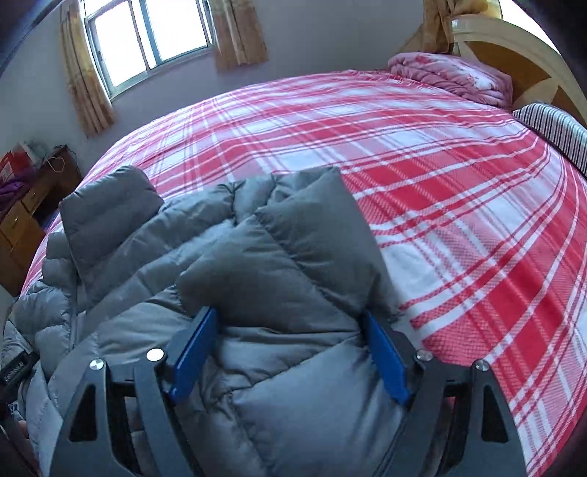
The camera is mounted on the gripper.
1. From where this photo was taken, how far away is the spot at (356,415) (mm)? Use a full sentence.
The depth of the spot at (356,415) is 73 millimeters.
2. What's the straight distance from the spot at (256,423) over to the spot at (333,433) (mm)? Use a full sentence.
Between the spot at (256,423) and the spot at (333,433), the distance is 33 millimeters.
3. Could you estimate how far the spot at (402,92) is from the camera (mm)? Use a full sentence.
The z-distance from the camera to the spot at (402,92) is 480 millimeters.
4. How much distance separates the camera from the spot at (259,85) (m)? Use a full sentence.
In camera coordinates, the spot at (259,85) has a depth of 0.807 meters.
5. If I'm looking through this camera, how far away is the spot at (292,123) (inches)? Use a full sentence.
The range from the camera to the spot at (292,123) is 13.5 inches.
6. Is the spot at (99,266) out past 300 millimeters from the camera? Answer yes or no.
No.
